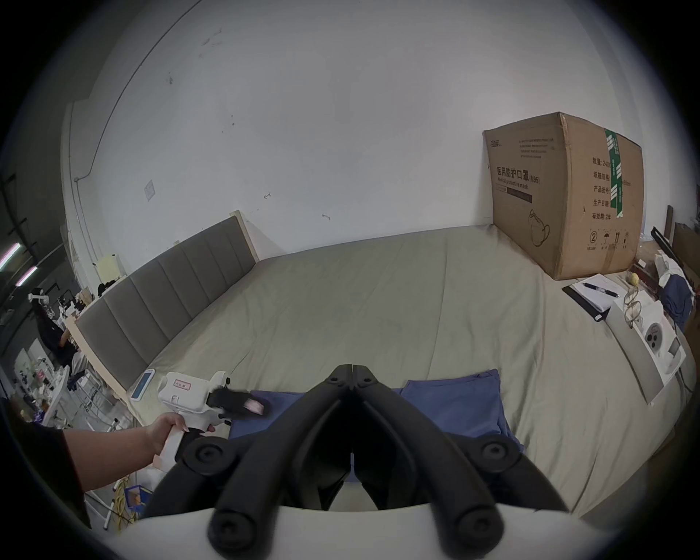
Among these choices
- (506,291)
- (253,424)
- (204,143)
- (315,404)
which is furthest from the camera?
(204,143)

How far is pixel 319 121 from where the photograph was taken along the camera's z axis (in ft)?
2.853

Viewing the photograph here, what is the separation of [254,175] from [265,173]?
8.4cm

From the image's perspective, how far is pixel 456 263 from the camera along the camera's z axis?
664 millimetres

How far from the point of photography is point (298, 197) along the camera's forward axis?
1119 millimetres

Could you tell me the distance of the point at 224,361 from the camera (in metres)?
0.512

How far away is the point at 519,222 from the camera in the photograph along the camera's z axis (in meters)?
0.640

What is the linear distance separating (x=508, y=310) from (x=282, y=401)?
55.8 centimetres

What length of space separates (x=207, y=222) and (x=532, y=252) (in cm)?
197.7

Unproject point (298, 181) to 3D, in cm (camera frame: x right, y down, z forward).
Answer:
(-28.9, -55.9, 106.9)

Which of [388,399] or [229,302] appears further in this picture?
[229,302]

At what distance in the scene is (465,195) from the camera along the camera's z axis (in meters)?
0.913

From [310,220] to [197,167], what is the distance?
3.337 ft

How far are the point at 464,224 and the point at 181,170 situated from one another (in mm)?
2052

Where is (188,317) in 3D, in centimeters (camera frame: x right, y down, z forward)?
(-78.8, 18.2, 80.4)

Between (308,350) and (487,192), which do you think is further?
(487,192)

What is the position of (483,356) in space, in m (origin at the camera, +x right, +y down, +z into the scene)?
(0.265, 0.151, 0.339)

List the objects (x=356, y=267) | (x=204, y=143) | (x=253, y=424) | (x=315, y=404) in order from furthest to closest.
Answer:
1. (x=204, y=143)
2. (x=356, y=267)
3. (x=253, y=424)
4. (x=315, y=404)

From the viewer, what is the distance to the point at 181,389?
0.820 feet

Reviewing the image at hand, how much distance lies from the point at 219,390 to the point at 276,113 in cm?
128.5

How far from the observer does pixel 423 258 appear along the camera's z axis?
75.8 centimetres

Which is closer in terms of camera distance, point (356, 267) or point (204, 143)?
point (356, 267)

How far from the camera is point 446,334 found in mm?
420
